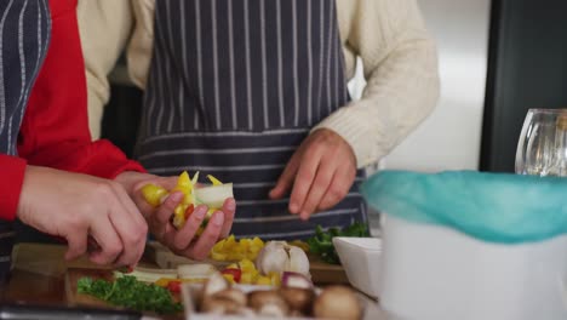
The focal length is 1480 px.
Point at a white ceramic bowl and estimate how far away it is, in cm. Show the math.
Position in the image: (360, 262)
Edges: (350, 238), (376, 297)
Apparent size = √((376 - 350)² + (297 - 238)²) = 64 px
Actual size ≈ 7.5 cm
Distance from the camera = focal length × actual size / apparent size = 1480 × 7.5 / 64 = 173.4 cm
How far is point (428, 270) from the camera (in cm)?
141.8
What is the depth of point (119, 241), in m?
1.68
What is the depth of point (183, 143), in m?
2.57
